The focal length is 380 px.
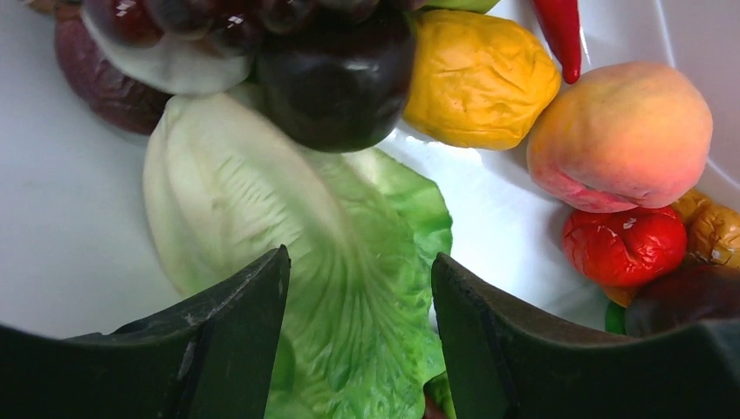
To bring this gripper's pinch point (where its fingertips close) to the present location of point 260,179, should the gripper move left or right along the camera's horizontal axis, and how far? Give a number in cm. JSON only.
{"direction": "left", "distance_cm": 3.7}

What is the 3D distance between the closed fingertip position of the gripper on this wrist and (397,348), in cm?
4.7

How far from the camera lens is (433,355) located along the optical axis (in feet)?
0.608

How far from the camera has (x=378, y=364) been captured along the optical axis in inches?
6.25

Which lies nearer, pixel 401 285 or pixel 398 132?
pixel 401 285

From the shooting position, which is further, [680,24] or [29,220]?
[680,24]

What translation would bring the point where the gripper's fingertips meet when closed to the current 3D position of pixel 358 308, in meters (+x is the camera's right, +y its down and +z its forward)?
(0.000, 0.020, 0.004)

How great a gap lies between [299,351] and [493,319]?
8.7 cm

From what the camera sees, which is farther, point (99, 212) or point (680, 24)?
point (680, 24)

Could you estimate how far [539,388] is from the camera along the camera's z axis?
0.185ft

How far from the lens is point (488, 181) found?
0.768 feet

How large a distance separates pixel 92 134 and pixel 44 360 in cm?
15.7

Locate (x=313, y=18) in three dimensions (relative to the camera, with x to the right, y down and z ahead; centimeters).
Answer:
(-1.5, -6.0, 11.6)

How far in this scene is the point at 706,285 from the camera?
0.179 metres

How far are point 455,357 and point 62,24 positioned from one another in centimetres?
18.7

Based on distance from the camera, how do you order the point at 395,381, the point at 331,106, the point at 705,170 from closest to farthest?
1. the point at 331,106
2. the point at 395,381
3. the point at 705,170

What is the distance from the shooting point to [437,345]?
0.188 meters

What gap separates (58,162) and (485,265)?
231mm

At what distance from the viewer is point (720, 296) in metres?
0.173

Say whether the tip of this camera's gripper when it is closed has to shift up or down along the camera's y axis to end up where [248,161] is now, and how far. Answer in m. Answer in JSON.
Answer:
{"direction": "up", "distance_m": 0.039}

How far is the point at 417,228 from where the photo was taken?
212 mm

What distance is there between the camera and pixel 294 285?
5.72 inches

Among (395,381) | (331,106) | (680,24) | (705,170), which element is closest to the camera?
(331,106)

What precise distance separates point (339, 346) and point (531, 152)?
0.143m

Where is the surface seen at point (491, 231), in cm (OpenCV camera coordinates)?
(8.3, 1.2, 24.2)

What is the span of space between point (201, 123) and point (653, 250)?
227mm

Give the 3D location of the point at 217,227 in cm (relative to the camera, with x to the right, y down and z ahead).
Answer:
(-5.4, 0.5, 14.0)
